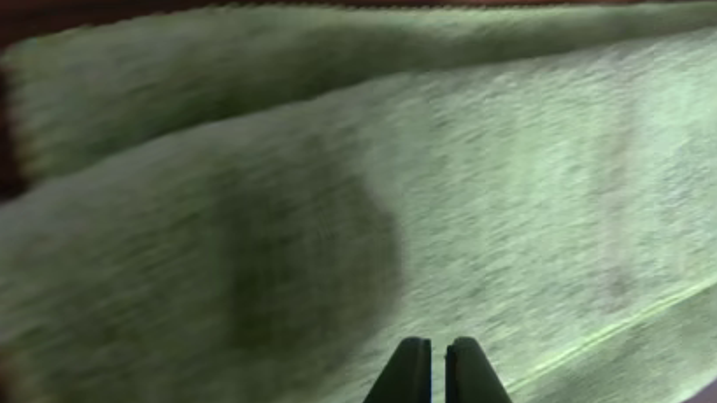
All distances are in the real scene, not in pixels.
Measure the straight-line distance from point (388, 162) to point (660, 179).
8.6 cm
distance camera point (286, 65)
10.7 cm
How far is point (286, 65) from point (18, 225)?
5.0 cm
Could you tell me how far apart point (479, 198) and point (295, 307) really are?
4.4 cm
